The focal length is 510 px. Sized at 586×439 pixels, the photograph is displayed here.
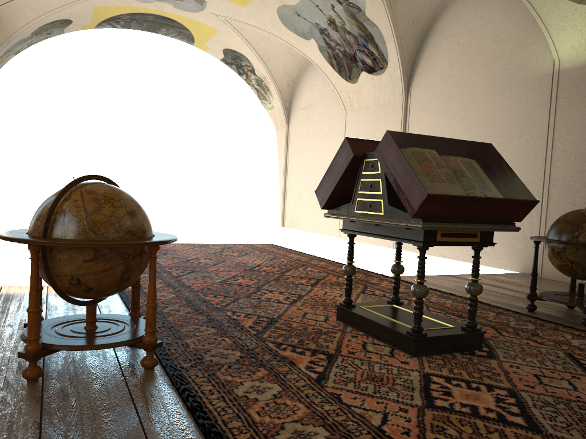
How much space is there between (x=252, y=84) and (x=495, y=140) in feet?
42.1

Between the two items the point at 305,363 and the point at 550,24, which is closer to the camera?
the point at 305,363

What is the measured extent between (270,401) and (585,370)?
276 cm

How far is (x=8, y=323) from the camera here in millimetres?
4852

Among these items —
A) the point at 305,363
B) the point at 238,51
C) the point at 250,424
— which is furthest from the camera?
the point at 238,51

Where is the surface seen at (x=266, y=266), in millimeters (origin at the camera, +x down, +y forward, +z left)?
(683, 9353, 491)

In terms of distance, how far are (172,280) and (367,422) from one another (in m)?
4.92

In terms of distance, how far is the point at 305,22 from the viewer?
1526cm

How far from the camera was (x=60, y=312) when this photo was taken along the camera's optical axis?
17.5ft

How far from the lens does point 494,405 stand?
3397mm

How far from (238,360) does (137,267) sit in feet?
3.54

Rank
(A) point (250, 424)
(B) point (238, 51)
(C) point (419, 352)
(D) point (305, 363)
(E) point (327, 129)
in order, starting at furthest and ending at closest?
(B) point (238, 51) > (E) point (327, 129) > (C) point (419, 352) > (D) point (305, 363) > (A) point (250, 424)

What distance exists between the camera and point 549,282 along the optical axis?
9466 millimetres

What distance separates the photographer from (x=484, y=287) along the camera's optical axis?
8.42 meters

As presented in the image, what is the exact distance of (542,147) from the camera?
10179 millimetres

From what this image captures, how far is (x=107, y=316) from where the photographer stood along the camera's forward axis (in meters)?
4.37

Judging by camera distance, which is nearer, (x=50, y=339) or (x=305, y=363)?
(x=50, y=339)

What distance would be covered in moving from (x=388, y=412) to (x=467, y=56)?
10.9 metres

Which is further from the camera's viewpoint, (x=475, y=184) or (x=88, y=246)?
(x=475, y=184)

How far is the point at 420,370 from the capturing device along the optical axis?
4.05 m

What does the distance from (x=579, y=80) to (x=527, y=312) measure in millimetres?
5255

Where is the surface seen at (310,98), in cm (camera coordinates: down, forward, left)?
(-504, 1942, -67)

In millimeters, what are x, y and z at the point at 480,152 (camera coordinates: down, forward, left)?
(-716, 4729, -1752)
